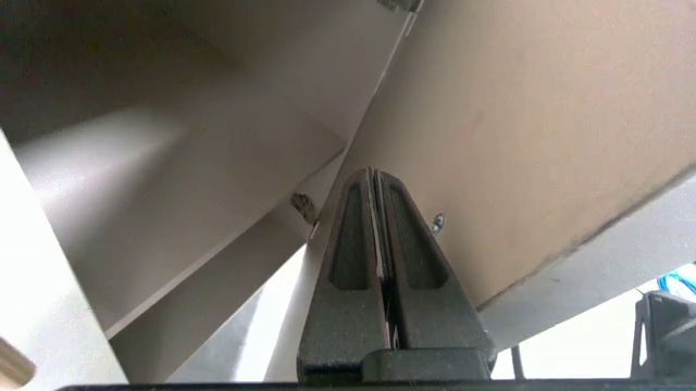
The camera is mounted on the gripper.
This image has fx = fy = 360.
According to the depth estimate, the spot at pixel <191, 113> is 44.1cm from the camera.
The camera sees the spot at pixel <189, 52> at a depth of 51.3cm.
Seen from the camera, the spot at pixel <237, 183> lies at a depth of 39.9cm.
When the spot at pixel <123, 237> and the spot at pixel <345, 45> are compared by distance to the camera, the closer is the spot at pixel <123, 237>.
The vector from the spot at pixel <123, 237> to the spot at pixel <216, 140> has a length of 16.0cm.
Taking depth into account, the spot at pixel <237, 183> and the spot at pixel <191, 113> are 12.2cm apart.
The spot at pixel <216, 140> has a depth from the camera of 42.7cm.
